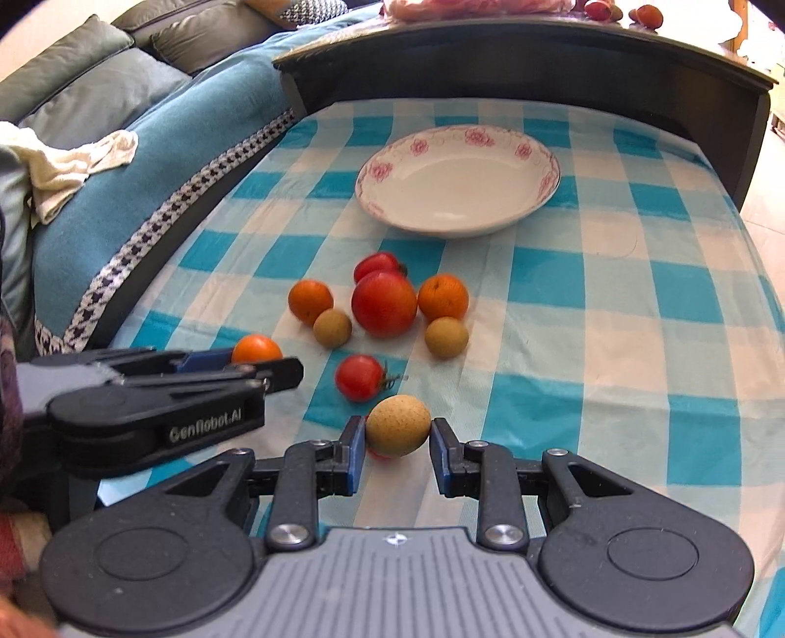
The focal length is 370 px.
- How wide is the big red tomato near (x=382, y=298) where the fingers would close on it? Roughly is fine.
- About 4cm, judging by the image.
- Depth reading at the big red tomato near (x=382, y=298)? Roughly is fine.
- The depth is 22cm.
- Of the two, the tan round fruit near (x=399, y=424) and the white flowered plate, which one is farther back?
- That's the white flowered plate.
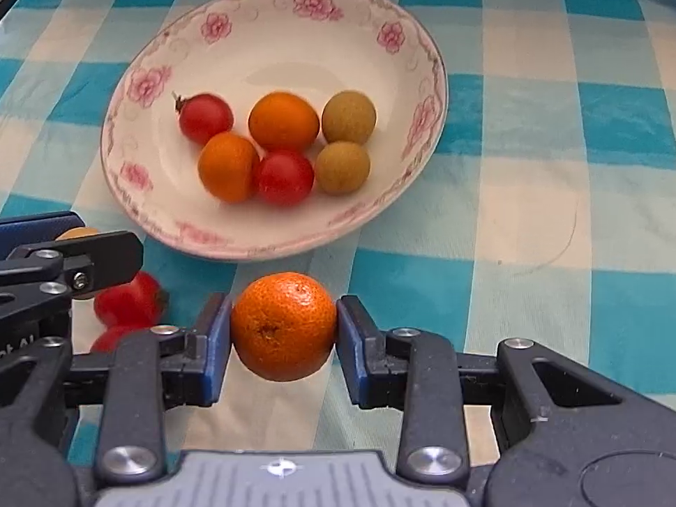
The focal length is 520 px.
- Depth reading at the plate? Roughly is fine.
- The depth is 30cm.
